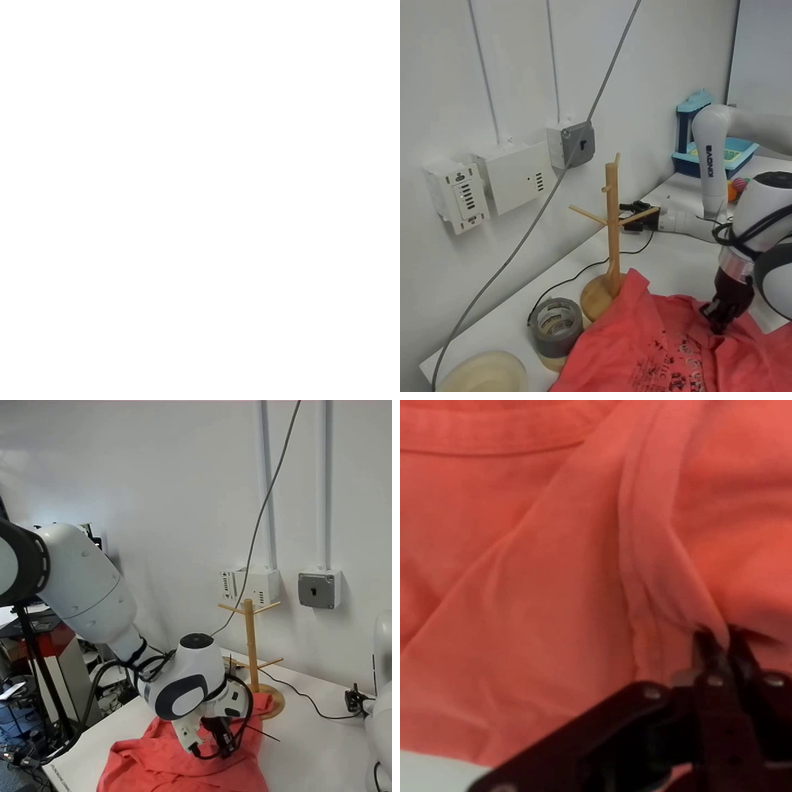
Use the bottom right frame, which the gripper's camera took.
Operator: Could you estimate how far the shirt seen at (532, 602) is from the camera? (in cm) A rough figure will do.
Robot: 16
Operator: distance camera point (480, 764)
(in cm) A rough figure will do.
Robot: 20
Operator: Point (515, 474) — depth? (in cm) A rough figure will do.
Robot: 15
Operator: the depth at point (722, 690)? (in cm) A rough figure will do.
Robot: 12
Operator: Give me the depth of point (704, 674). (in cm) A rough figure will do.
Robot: 13
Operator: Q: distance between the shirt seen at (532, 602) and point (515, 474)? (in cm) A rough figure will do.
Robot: 4
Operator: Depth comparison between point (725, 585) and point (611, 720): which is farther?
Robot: point (725, 585)
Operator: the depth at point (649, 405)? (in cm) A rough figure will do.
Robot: 14
